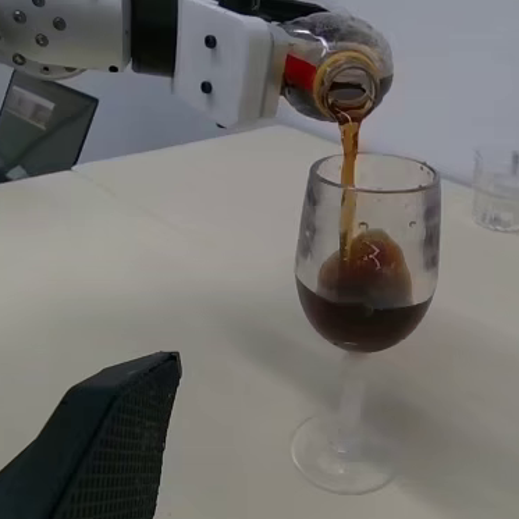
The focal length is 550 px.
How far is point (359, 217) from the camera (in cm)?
23.9
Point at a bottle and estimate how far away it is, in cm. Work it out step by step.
Location: (338, 63)
Edge pixels: (285, 67), (391, 65)
Span in pixels = √((391 − 285)² + (67 − 65)²) = 106 px
Real span ≈ 5.0 cm
Distance = focal length × real span ÷ span in pixels = 550 × 5.0 ÷ 106 = 25.9 cm
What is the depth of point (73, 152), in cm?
87.4
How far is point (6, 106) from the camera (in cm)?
101.4
